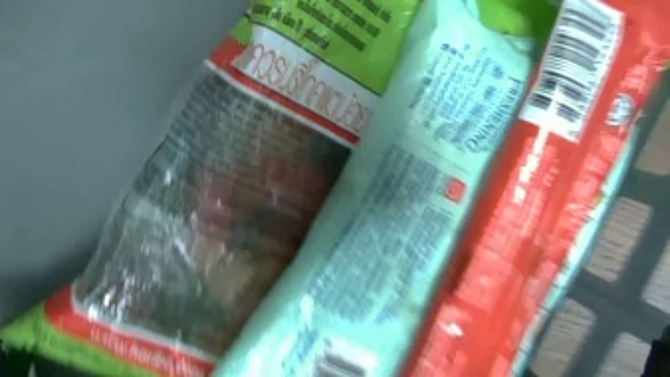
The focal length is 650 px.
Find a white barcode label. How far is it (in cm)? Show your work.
Position in the image: (581, 48)
Edges: (549, 132), (599, 1)
Apparent span = sqrt((599 - 549)**2 + (132 - 1)**2) = 140 px
Physical span ~ 3.2 cm
Depth = focal length * physical span / apparent span = 650 * 3.2 / 140 = 14.9 cm
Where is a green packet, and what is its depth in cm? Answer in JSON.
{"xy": [217, 209], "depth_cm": 15.6}
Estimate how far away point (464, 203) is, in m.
0.15
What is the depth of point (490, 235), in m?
0.15
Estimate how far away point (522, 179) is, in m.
0.15
